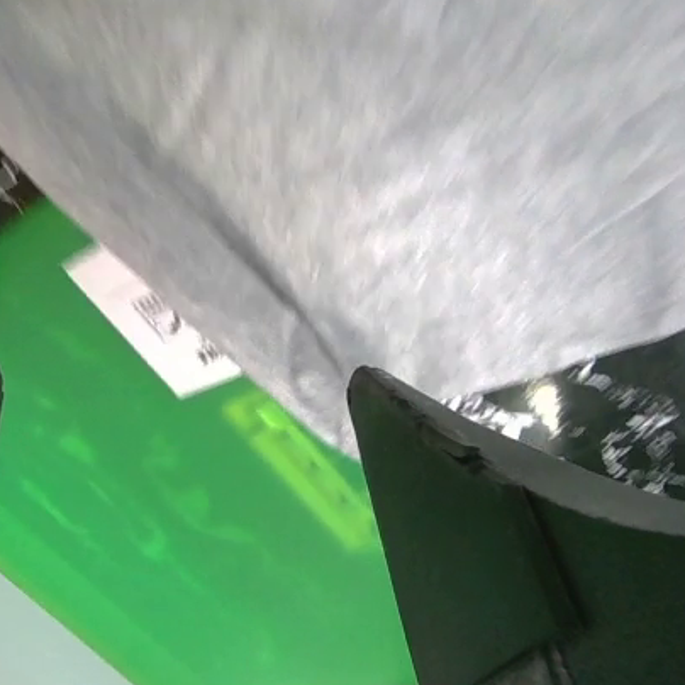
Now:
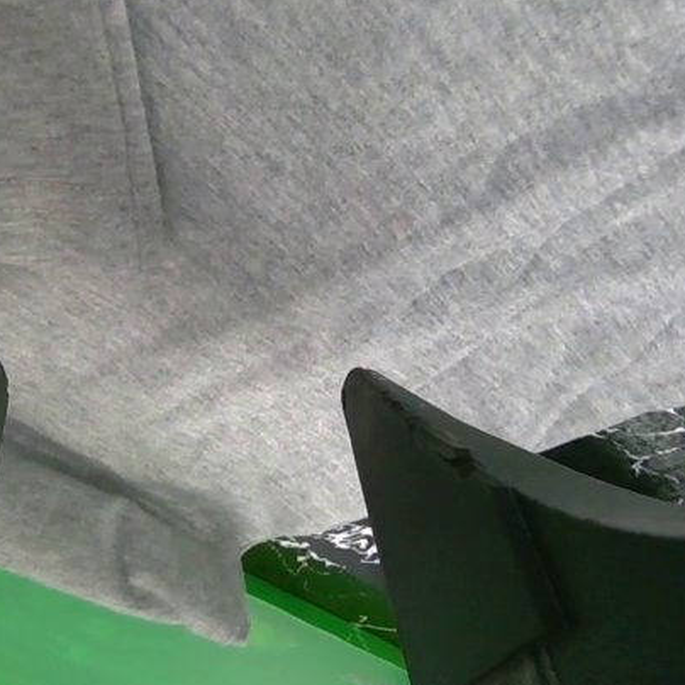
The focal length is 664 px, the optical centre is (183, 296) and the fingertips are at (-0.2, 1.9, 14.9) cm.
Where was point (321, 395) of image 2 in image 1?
[513, 220]
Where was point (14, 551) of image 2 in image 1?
[213, 312]
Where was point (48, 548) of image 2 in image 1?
[242, 319]
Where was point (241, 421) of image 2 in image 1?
[430, 243]
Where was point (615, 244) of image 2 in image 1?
out of view
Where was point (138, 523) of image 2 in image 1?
[308, 338]
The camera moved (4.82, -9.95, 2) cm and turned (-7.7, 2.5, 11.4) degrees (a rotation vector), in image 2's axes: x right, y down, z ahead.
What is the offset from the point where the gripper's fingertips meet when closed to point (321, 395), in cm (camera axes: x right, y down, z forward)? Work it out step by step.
Same point in image 1: (513, 220)
Lens distortion: small
With the camera's turn undone = (513, 220) rotated by (7.7, -2.5, -11.4) degrees = (457, 68)
Disparity in y = 68 - 395 = -327 px
Pixels from centre = 68 - 296 = -228 px
Depth = (focal length * move down - pixels from centre * move ahead) / disparity = (664 * (-9.95) - (-228) * 2) / (-327) = (-6606.8 - (-456)) / (-327) = -6150.8 / (-327) = 18.8 cm
Right of the camera = (x - centre x) * depth / focal length = (321 - 183) * 18.8 / 664 = 3.9 cm
Down from the camera = (y - centre y) * depth / focal length = (395 - 296) * 18.8 / 664 = 2.8 cm
Offset = (right, down, depth) - fingertips = (3.9, 2.8, 18.8) - (-0.2, 1.9, 14.9) = (4.1, 0.9, 3.9) cm
If I closed now, would that point be between the fingertips? no
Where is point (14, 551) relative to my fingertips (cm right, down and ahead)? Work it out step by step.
Same point in image 1: (213, 312)
Lens distortion: small
With the camera's turn undone = (213, 312) rotated by (7.7, -2.5, -11.4) degrees = (178, 220)
Disparity in y = 220 - 551 = -331 px
Pixels from centre = 220 - 296 = -76 px
Depth = (focal length * move down - pixels from centre * move ahead) / disparity = (664 * (-9.95) - (-76) * 2) / (-331) = (-6606.8 - (-152)) / (-331) = -6454.8 / (-331) = 19.5 cm
Right of the camera = (x - centre x) * depth / focal length = (14 - 183) * 19.5 / 664 = -5.0 cm
Down from the camera = (y - centre y) * depth / focal length = (551 - 296) * 19.5 / 664 = 7.5 cm
Offset = (right, down, depth) - fingertips = (-5.0, 7.5, 19.5) - (-0.2, 1.9, 14.9) = (-4.8, 5.6, 4.6) cm
If I closed now, would that point be between the fingertips? no
